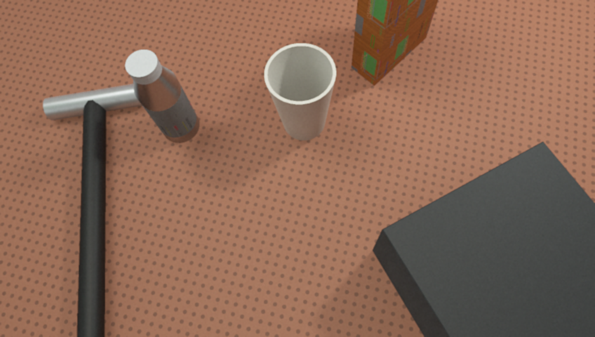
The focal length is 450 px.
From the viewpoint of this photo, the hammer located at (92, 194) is 0.483 metres away.
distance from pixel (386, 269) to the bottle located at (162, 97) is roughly 0.278 metres
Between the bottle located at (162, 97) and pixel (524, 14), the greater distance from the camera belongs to pixel (524, 14).
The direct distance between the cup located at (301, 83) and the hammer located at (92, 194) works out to 0.255 metres.
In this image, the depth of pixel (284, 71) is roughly 0.474 metres.
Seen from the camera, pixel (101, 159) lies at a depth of 0.505 metres.
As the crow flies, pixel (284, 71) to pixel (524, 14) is 0.327 metres.
